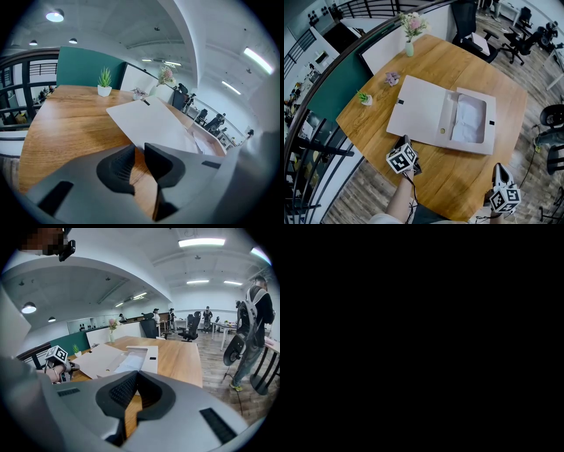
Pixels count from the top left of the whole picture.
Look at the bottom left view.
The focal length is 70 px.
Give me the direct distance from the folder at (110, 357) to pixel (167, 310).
About 5.19 m
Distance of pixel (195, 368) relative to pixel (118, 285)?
About 4.73 m
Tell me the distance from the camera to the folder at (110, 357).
About 0.45 m
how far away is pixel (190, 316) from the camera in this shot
About 3.79 m
